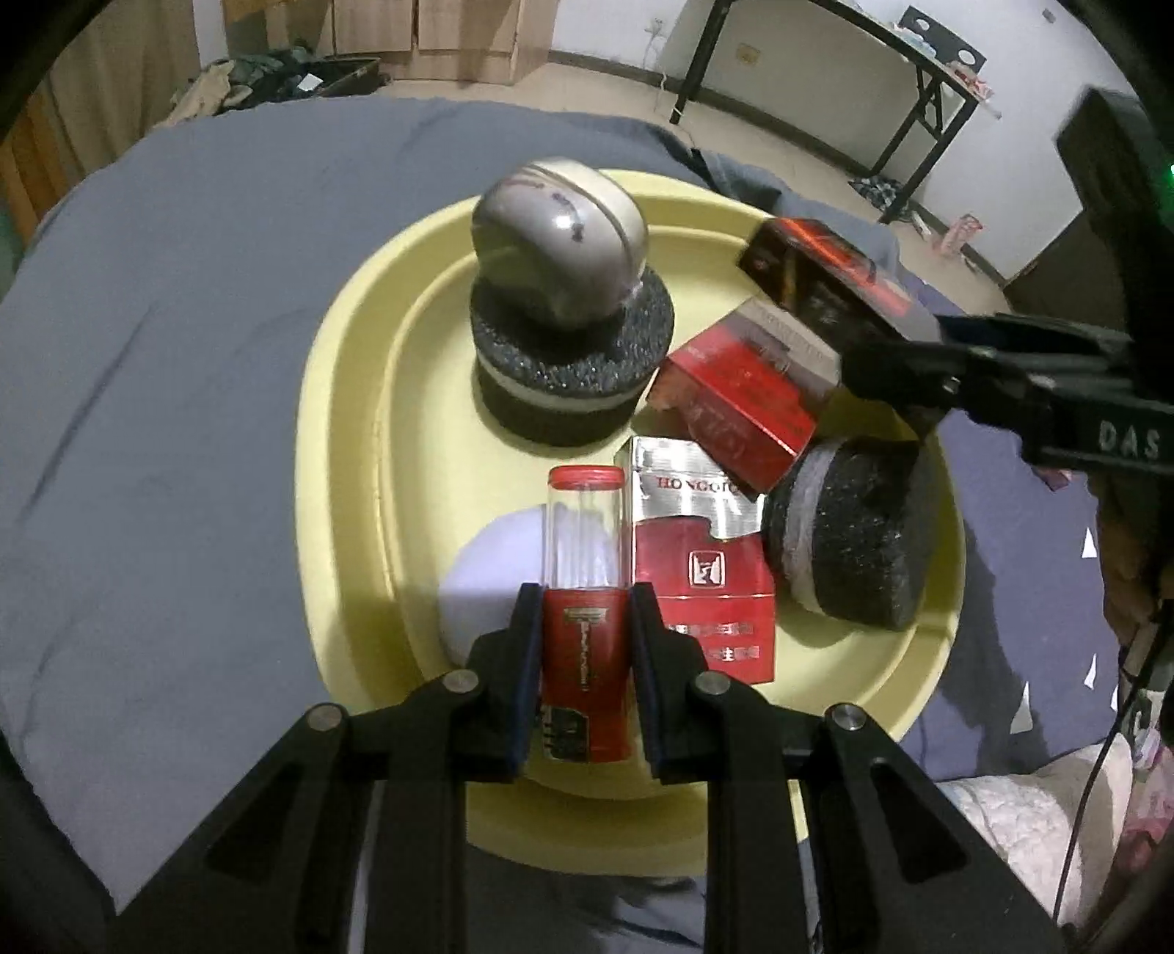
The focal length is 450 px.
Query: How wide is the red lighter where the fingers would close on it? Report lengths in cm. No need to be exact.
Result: 2 centimeters
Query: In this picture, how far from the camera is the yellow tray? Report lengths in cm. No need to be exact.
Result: 12 centimeters
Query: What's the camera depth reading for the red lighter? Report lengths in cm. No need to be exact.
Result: 11 centimeters
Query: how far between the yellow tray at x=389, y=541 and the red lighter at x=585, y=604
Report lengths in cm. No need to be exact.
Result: 6 centimeters
